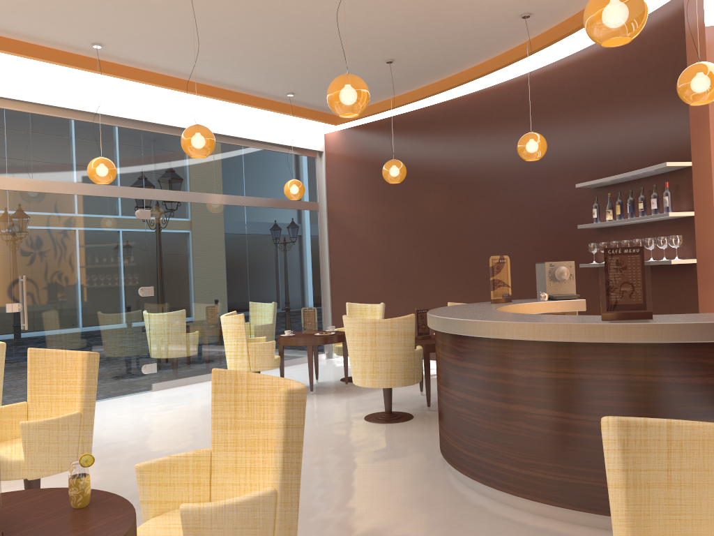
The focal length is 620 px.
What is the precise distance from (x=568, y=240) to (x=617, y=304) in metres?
4.03

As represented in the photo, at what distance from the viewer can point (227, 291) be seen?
897 centimetres

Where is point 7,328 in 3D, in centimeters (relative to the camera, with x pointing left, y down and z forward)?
(382, 66, 676)

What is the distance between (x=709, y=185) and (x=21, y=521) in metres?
5.75

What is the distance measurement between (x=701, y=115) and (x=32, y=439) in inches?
228

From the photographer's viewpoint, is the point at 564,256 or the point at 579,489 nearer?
the point at 579,489

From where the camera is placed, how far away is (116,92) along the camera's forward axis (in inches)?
304

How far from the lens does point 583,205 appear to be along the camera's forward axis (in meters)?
6.95

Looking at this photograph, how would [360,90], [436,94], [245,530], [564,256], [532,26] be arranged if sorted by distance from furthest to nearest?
[436,94] → [564,256] → [532,26] → [360,90] → [245,530]

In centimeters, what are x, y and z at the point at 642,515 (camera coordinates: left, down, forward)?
(-71, 61, 153)

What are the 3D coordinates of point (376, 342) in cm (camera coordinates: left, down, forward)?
(-18, 68, 566)

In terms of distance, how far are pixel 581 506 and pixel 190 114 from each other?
712 cm

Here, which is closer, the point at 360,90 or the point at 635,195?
the point at 360,90

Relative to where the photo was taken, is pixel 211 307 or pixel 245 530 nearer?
pixel 245 530

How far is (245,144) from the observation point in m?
9.31

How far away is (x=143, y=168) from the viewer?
8.04 m

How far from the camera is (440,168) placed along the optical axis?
8847 millimetres

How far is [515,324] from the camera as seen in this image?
3478mm

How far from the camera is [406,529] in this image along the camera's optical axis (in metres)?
3.39

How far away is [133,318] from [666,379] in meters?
6.48

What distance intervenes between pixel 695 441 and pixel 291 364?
8.54m

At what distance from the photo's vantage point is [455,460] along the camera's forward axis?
4088 millimetres

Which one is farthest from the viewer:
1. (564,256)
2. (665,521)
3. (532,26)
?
(564,256)
